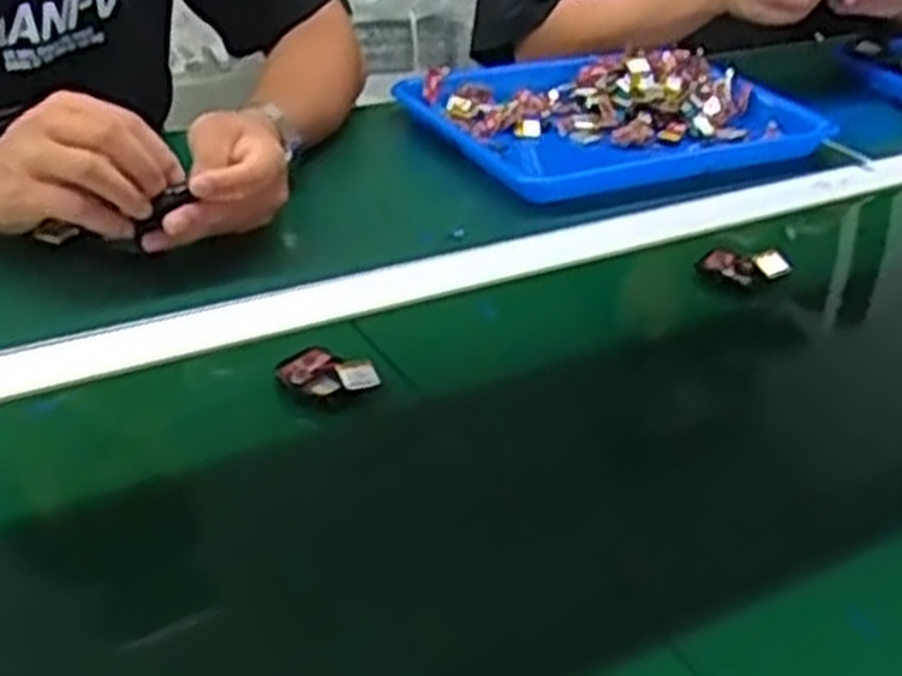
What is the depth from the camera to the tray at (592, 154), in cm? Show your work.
Opposite edges: (393, 87), (834, 132)
Actual size across the line of sight ≈ 38.9 cm
Apparent size = √((834 - 393)² + (132 - 87)²) = 443 px
Focal length ≈ 1090 px
Distance from the camera = focal length × actual size / apparent size = 1090 × 38.9 / 443 = 95.7 cm
